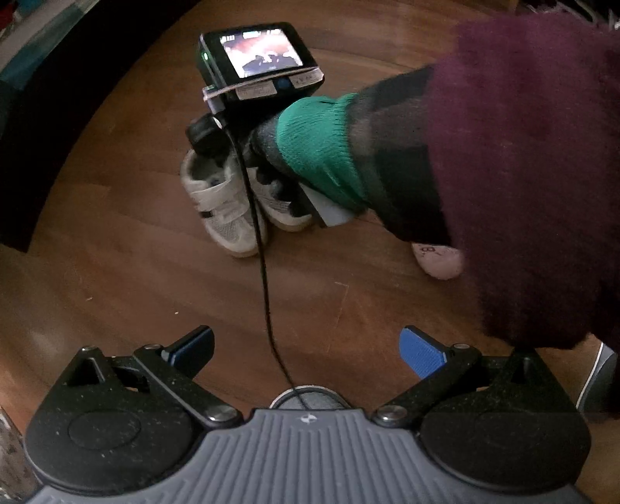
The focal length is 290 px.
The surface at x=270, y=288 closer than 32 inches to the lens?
Yep
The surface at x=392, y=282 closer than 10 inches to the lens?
Nope
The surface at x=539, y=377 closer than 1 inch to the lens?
Nope
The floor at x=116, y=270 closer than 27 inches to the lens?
Yep
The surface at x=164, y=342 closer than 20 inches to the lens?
Yep
